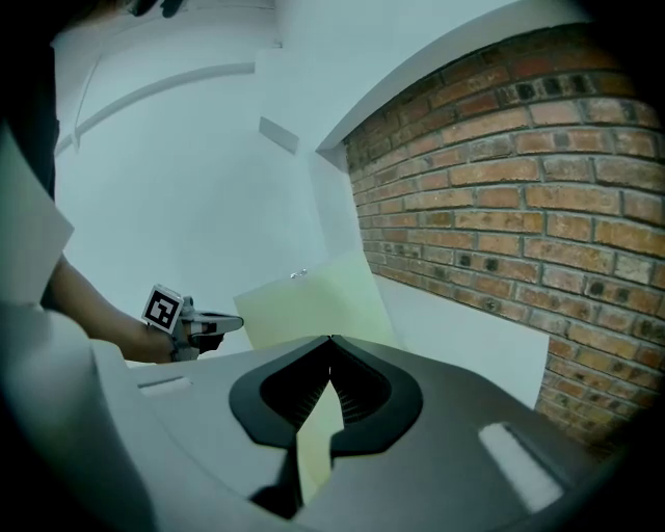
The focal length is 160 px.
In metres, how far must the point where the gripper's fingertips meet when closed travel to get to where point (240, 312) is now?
0.29

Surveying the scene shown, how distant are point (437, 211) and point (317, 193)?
1.707 ft

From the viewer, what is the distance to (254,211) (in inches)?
27.42

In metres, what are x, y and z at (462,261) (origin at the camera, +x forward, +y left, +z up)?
(0.391, -0.384, 0.003)

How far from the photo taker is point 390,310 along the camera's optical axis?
516mm

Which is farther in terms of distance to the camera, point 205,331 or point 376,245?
point 376,245

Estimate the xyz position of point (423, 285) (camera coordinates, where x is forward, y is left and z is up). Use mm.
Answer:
(553, -344, -88)

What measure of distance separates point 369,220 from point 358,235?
12.1 centimetres

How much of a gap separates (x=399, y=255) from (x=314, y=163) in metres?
0.57

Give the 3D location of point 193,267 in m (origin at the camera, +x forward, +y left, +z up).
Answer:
(0.619, 0.689, -0.025)

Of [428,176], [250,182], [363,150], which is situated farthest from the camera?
[250,182]

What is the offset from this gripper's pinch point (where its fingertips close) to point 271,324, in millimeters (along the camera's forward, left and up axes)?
(194, 123, -77)

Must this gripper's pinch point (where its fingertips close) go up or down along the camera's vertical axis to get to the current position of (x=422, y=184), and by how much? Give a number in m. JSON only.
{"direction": "up", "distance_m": 0.302}

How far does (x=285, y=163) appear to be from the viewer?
2.322 feet

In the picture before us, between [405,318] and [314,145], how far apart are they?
0.81 m

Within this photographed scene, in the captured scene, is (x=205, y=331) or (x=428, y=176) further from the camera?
(x=428, y=176)

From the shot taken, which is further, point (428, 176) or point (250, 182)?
point (250, 182)

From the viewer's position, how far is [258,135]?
2.057ft

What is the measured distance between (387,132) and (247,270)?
2.801ft

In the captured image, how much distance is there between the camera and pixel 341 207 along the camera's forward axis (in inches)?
30.01

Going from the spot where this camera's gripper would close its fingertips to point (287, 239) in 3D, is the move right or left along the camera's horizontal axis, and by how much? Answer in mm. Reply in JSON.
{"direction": "left", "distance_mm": 233}

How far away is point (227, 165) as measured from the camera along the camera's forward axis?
60.4 cm

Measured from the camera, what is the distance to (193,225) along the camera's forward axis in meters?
0.59

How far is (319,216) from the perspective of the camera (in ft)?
2.40

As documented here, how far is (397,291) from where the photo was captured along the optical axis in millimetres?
612

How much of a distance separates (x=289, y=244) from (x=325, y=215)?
0.24 meters

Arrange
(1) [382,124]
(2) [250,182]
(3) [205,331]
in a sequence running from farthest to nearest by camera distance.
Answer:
(2) [250,182], (1) [382,124], (3) [205,331]
